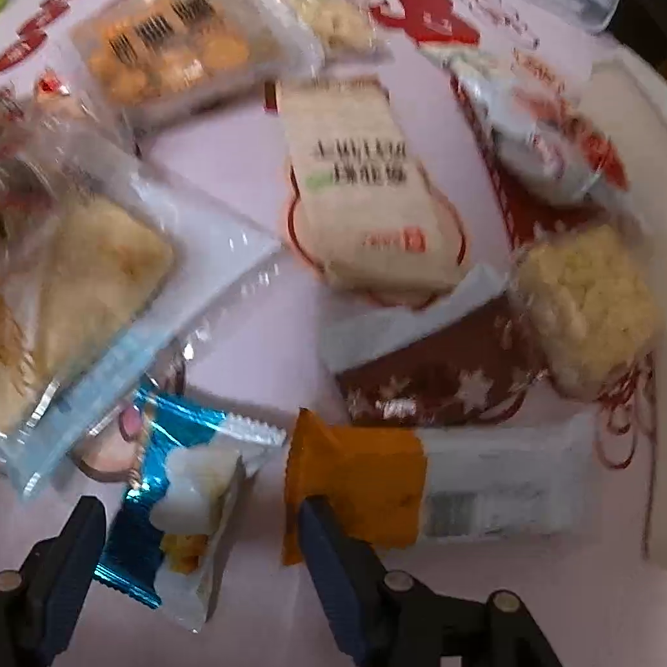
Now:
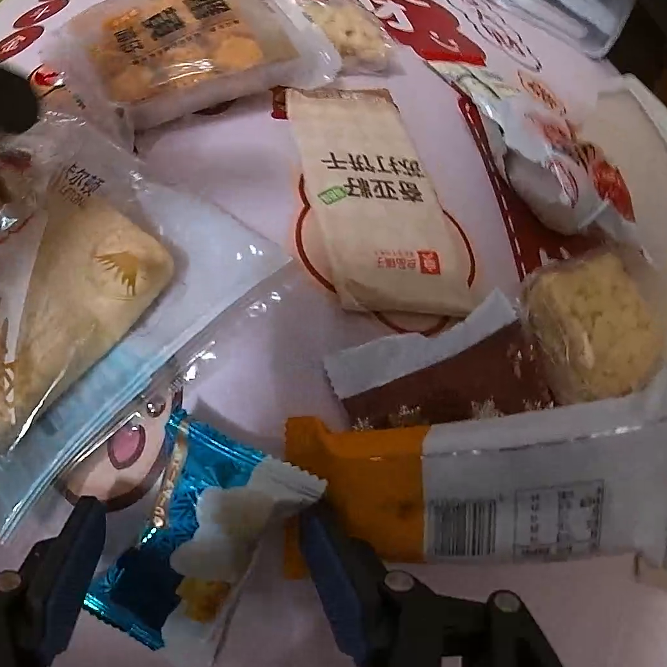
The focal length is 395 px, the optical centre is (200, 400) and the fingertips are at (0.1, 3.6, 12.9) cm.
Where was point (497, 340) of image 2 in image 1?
[483, 313]
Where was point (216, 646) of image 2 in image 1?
[207, 603]
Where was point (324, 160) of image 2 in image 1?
[312, 149]
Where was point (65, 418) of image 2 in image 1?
[79, 397]
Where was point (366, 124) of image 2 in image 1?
[353, 113]
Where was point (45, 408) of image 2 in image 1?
[62, 388]
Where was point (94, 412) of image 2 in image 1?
[104, 390]
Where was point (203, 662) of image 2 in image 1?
[197, 617]
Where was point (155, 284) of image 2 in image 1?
[156, 274]
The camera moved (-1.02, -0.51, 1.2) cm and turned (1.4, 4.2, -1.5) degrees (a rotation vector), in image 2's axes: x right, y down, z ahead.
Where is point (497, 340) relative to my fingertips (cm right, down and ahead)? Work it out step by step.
In image 1: (483, 313)
Lens distortion: too large to triangulate
Depth ≈ 11.1 cm
Right of the camera ≈ 10.6 cm
Down from the camera ≈ -2.1 cm
From the fingertips = (right, down, depth) - fingertips = (10.6, -2.1, 11.1) - (0.1, 3.6, 12.9) = (10.5, -5.7, -1.8) cm
Between the fingers? no
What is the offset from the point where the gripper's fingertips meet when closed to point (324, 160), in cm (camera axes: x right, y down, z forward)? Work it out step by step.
In image 1: (312, 149)
Lens distortion: large, but it mostly cancels out here
Without the rotation = (312, 149) rotated by (-1.4, -4.2, 1.5) degrees = (286, 169)
Shift in x = 286 - 324 = -38 px
Pixels from centre = 286 - 200 = 86 px
Depth = (focal length · move right - pixels from centre · move ahead) / shift = (395 · (-1.02) - 86 · 1.2) / (-38) = (-402.9 - 103.2) / (-38) = -506.1 / (-38) = 13.3 cm
Right of the camera ≈ 5.0 cm
Down from the camera ≈ -9.7 cm
From the fingertips = (right, down, depth) - fingertips = (5.0, -9.7, 13.3) - (0.1, 3.6, 12.9) = (4.9, -13.3, 0.4) cm
Between the fingers? no
